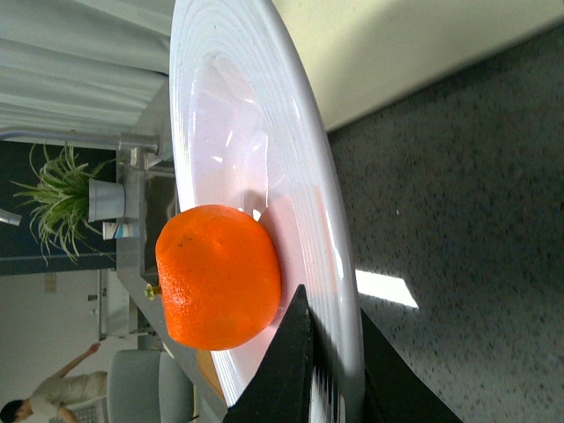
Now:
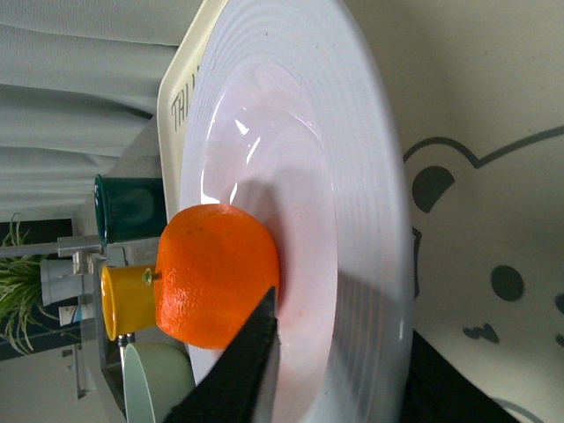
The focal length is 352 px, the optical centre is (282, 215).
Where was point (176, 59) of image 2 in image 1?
out of view
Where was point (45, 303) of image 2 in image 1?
[90, 219]
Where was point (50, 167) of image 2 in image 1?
[128, 46]
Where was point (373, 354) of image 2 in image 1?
on the gripper
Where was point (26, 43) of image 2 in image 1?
out of view
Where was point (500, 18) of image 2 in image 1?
out of view
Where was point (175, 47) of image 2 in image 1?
out of view
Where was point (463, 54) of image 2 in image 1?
out of view
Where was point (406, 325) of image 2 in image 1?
on the gripper
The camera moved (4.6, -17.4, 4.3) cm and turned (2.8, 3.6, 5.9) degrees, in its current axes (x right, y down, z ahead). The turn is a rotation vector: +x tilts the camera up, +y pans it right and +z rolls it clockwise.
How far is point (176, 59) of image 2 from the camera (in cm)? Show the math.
Same point in image 1: out of view, so can't triangulate
Depth ≈ 28.5 cm
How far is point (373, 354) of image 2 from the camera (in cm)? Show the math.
Same point in image 1: it moves with the camera, so can't triangulate
Depth ≈ 7.8 cm
